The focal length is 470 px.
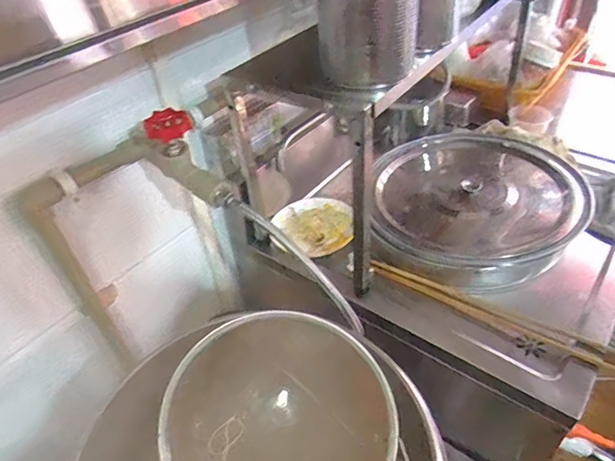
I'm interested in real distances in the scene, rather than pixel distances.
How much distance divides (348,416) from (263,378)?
0.338 ft

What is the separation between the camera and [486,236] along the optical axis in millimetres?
844

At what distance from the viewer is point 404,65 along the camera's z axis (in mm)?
612

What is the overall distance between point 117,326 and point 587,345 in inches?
28.96

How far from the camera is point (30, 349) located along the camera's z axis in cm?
71.4

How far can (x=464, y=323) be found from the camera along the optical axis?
29.54 inches

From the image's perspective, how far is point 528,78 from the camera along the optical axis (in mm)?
1105

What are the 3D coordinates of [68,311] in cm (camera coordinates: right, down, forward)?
(-36.3, 12.4, 72.3)

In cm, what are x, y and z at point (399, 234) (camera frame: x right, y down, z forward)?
(16.6, 0.7, 85.8)

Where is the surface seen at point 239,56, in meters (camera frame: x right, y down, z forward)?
(-0.114, -0.293, 0.801)

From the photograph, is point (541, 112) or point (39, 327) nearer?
point (39, 327)

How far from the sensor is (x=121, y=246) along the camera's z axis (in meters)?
0.744

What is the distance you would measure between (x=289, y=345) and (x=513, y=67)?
866mm

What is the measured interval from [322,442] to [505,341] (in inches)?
14.28

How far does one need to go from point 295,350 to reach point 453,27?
51.9cm

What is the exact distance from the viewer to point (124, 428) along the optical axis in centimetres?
64.8

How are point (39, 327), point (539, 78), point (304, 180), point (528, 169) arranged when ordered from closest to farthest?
point (39, 327)
point (528, 169)
point (539, 78)
point (304, 180)

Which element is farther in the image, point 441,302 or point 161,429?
point 441,302

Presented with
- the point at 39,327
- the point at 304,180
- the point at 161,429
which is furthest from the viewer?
the point at 304,180

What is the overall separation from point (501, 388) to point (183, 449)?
47.1 cm

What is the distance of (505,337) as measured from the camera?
73.9 cm

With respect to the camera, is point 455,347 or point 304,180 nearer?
point 455,347

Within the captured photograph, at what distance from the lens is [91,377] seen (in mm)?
804
